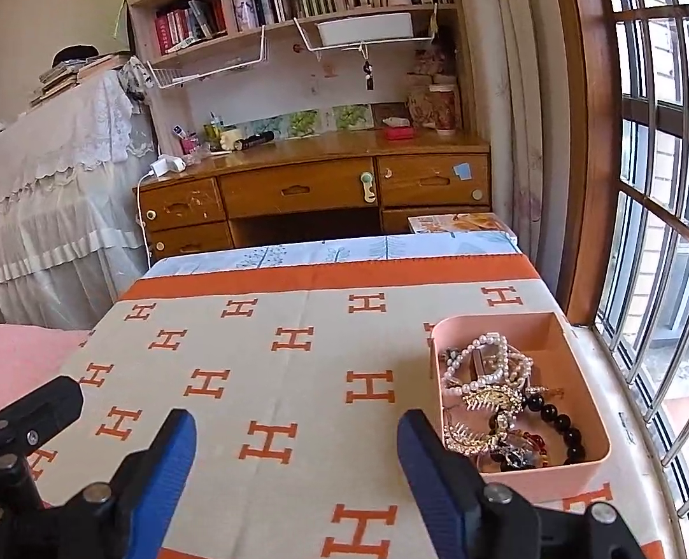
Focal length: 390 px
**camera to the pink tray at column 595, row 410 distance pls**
Approximately 24 centimeters

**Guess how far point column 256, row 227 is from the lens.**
Approximately 129 centimeters

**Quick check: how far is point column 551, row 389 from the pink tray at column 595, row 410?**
Approximately 8 centimeters

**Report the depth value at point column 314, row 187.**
Approximately 115 centimeters

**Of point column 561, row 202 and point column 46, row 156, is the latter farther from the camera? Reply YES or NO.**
YES

